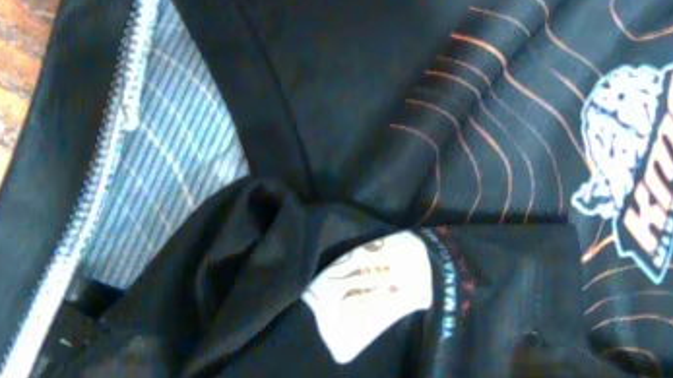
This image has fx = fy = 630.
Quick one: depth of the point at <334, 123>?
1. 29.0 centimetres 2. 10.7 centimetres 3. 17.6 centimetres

3

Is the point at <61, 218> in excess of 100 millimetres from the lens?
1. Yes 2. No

1

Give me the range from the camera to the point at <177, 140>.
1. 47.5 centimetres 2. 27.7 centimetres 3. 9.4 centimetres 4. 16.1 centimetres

4

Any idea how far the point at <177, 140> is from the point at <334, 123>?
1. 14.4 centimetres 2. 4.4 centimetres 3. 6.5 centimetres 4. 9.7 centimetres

2

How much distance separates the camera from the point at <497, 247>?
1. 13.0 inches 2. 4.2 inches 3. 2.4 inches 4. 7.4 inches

4

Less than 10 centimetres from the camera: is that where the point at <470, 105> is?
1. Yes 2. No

2

